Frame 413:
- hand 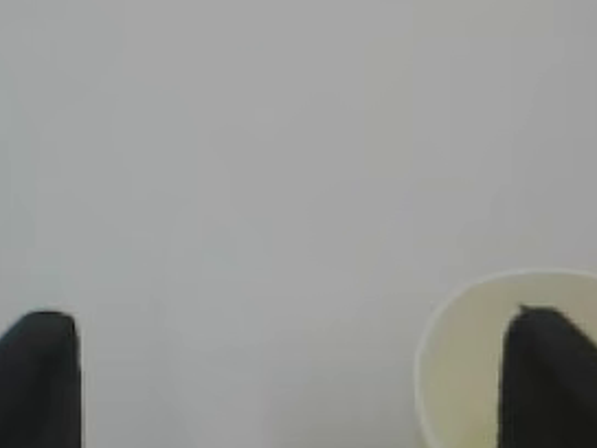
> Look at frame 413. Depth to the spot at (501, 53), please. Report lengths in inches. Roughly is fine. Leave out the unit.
18
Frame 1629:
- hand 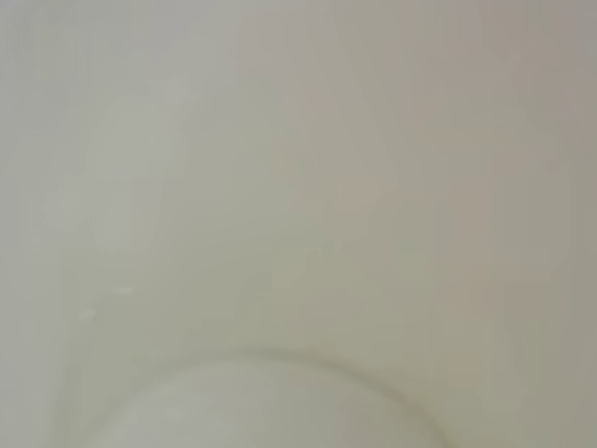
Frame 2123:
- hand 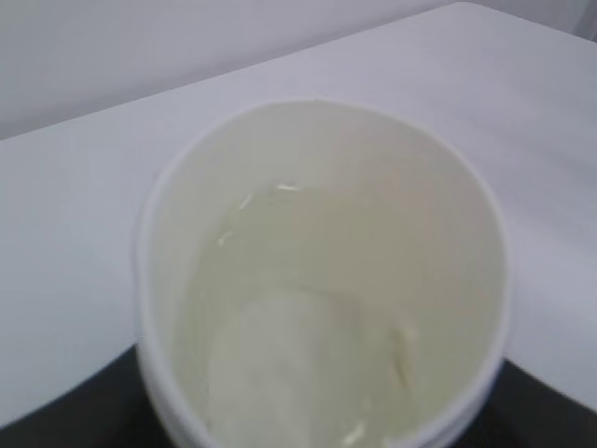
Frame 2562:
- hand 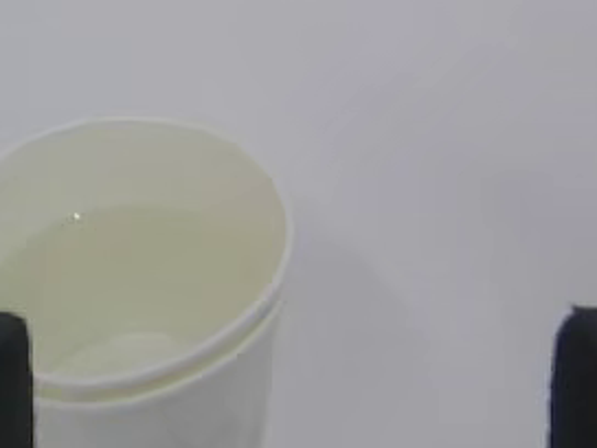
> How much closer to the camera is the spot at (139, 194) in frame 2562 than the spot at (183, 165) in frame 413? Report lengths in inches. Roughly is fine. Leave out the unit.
6
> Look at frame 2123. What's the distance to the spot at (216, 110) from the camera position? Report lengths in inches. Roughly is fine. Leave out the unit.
16
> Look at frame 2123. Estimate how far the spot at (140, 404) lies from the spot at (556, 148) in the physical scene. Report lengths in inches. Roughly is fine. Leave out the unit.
18
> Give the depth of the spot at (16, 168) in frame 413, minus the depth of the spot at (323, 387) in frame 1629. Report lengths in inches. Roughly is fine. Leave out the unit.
9
